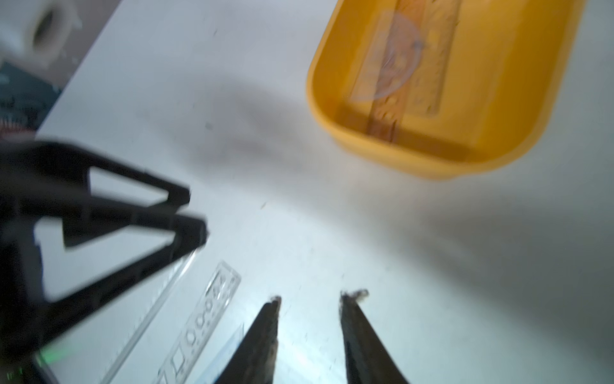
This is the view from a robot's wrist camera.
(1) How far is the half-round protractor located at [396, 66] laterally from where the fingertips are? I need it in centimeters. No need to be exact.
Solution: Right: 9 cm
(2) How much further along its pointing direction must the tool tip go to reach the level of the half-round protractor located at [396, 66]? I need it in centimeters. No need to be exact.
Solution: Roughly 20 cm
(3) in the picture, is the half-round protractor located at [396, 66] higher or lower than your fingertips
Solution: Higher
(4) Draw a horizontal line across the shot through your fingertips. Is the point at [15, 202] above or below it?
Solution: Above
